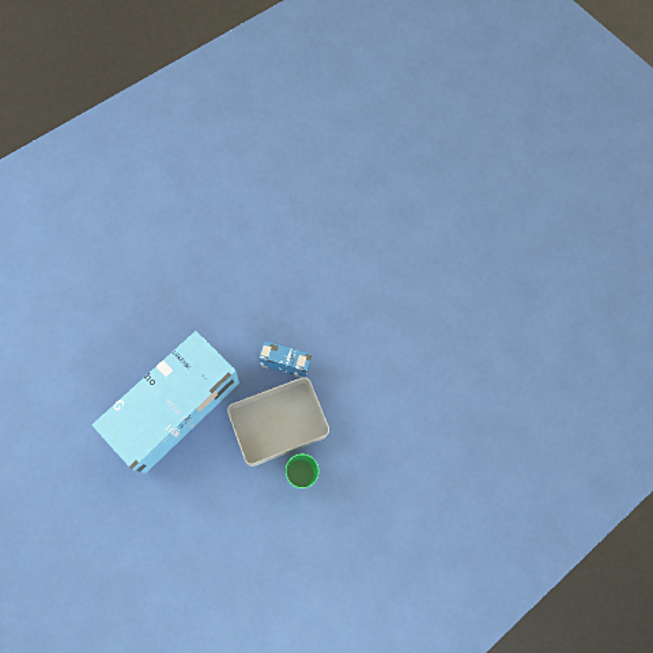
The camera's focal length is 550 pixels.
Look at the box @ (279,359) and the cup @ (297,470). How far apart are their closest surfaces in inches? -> 5
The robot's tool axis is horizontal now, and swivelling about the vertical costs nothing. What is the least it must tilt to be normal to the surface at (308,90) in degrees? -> 90
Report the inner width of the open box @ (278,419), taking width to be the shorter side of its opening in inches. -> 4
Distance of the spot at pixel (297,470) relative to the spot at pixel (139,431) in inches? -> 10
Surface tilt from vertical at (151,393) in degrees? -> 90
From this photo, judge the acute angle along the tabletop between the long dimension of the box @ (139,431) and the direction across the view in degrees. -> 47
